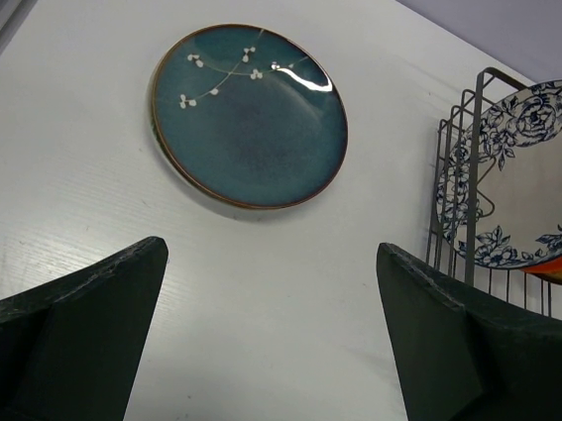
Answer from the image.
The z-distance from the camera to the surface at <181, 184> is 40 cm.
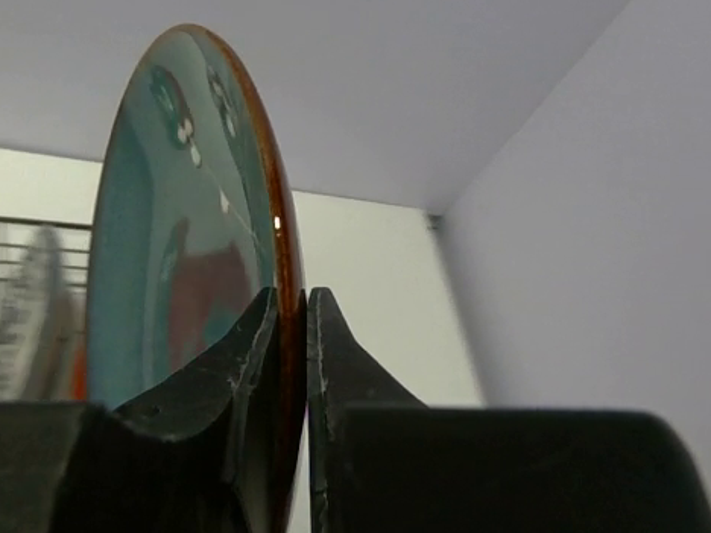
The z-distance from the camera to the surface at <357, 108> is 82 cm.
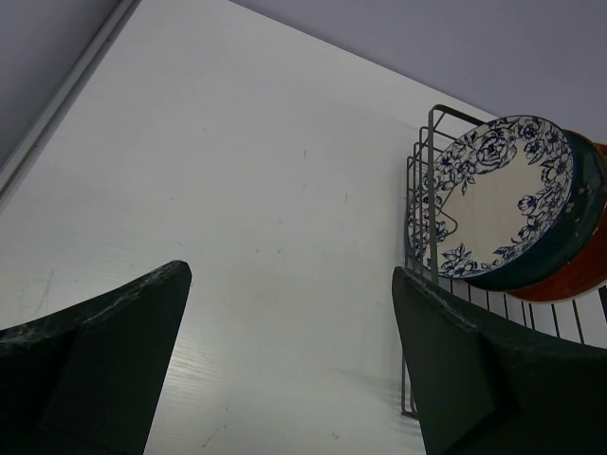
The z-distance from the camera to the surface at <340, 398> is 41 cm.
